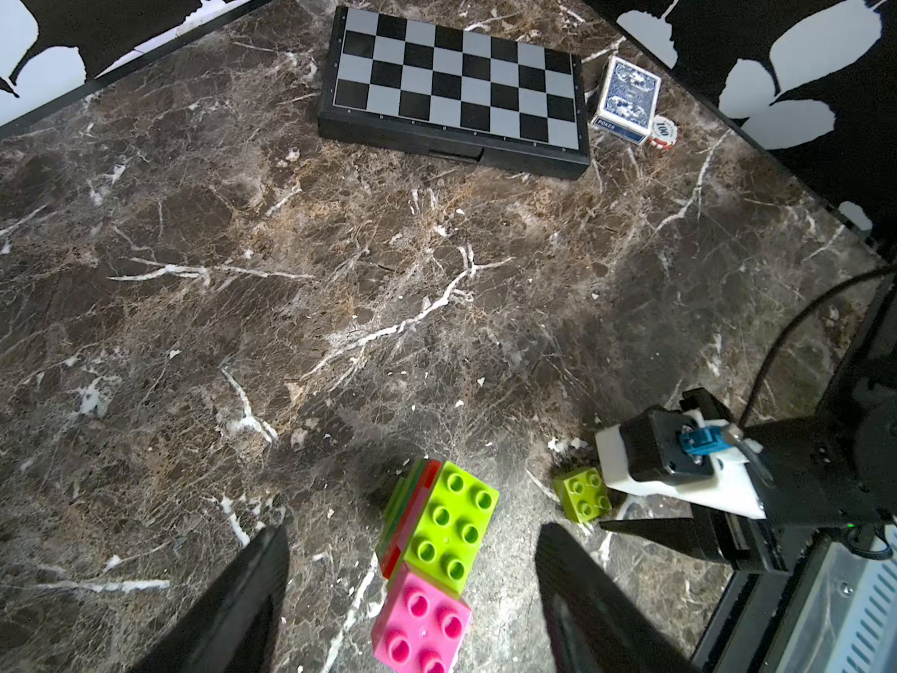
Q: Say right or left: where are the gripper jaws relative to the lime brick seen at (461, 503) in the photo?
A: left
Q: which object is closer to the fingertips, the black-and-grey checkered board seen at (442, 75) or the pink brick seen at (420, 627)? just the name please.
A: the pink brick
Q: To get the lime brick seen at (461, 503) over to the black-and-grey checkered board seen at (442, 75), would it have to move closer to the camera or farther from the camera?
A: farther
